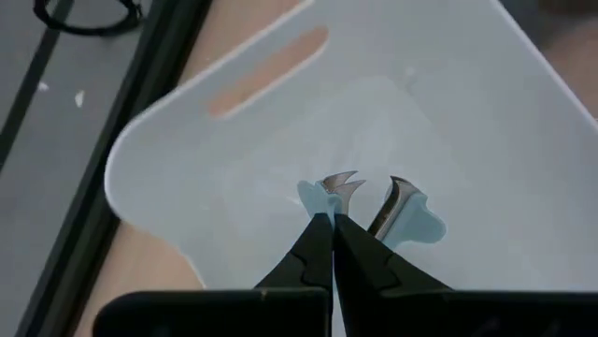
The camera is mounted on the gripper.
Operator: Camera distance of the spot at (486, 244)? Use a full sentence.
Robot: From the lens, the spot at (486, 244) is about 15.4 cm away.
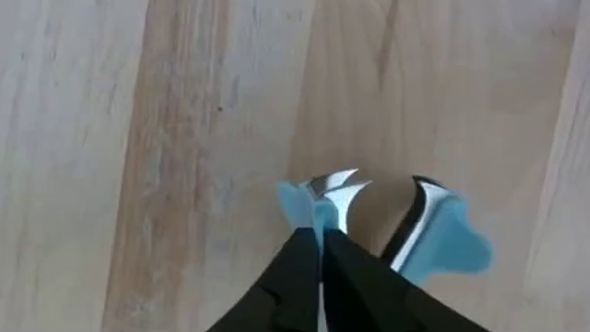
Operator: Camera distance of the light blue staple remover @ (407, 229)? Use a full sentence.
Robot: From the lens, the light blue staple remover @ (407, 229) is about 12.7 cm away.
